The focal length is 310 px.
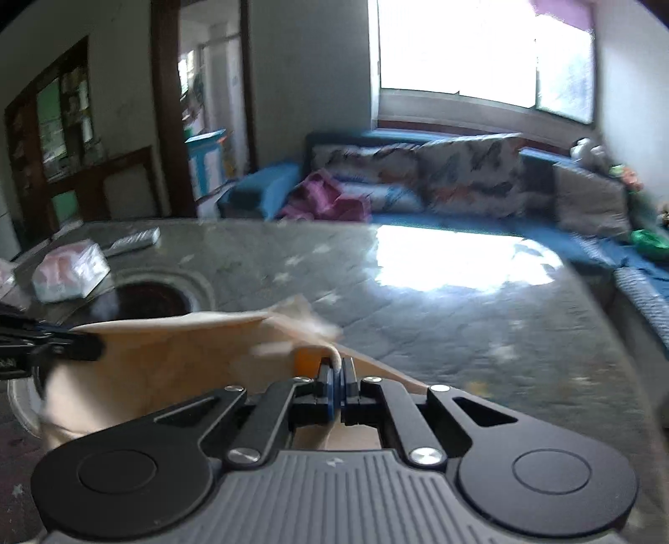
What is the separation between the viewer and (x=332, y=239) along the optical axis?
0.464 metres

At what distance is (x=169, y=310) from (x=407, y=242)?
34.6cm

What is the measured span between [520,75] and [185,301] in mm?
2872

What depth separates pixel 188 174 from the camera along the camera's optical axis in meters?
2.269

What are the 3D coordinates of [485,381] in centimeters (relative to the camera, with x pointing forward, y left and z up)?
(23.2, -12.5, -7.8)

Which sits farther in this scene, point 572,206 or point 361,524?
point 572,206

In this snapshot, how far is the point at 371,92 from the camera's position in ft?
5.137

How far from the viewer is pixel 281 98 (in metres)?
1.643

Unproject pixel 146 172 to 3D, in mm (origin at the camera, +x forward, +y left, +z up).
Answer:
(1990, 1540, 943)

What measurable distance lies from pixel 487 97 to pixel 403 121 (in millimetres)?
927

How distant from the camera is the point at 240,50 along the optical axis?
148.2 cm

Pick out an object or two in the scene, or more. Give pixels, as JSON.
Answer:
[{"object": "garment", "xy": [176, 356]}]

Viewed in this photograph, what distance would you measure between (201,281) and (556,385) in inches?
16.51

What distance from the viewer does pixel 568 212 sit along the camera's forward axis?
1.406 meters

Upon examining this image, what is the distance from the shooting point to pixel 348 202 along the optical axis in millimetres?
1328

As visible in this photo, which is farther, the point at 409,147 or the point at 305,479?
the point at 409,147

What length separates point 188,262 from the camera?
42.1 centimetres

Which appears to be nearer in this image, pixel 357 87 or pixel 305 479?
pixel 305 479
